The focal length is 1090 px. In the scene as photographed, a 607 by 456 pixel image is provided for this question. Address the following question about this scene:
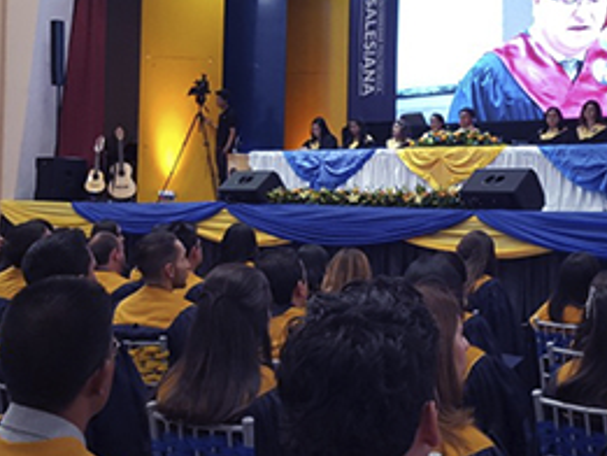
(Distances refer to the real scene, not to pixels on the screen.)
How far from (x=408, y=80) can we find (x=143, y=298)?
10657 millimetres

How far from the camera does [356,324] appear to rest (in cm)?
130

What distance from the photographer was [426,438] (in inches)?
50.3

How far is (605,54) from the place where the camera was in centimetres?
1231

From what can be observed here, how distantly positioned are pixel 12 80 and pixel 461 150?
664 cm

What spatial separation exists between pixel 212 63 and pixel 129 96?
1.52 metres

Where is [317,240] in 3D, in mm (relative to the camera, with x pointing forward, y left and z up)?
(9251, -123, -110)

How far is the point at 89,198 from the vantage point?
13.8m

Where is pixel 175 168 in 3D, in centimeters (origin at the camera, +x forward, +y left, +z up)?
(1484, 172, 80)

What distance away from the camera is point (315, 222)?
366 inches

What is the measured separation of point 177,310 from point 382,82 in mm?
10955

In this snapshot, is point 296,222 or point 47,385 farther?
point 296,222

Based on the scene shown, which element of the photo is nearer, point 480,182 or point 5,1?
point 480,182

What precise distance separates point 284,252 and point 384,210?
4842 millimetres

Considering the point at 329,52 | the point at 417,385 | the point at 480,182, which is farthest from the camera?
the point at 329,52

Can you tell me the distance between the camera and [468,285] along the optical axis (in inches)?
205

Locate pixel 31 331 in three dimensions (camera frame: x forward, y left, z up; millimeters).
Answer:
(1797, 441, -169)

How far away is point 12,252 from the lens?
5.23m

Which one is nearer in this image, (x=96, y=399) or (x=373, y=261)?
(x=96, y=399)

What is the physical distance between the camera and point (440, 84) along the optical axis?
13743 millimetres

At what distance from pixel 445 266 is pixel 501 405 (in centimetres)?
112

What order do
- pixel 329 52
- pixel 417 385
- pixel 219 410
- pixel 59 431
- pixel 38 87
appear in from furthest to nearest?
1. pixel 329 52
2. pixel 38 87
3. pixel 219 410
4. pixel 59 431
5. pixel 417 385

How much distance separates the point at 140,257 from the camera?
4.19 metres
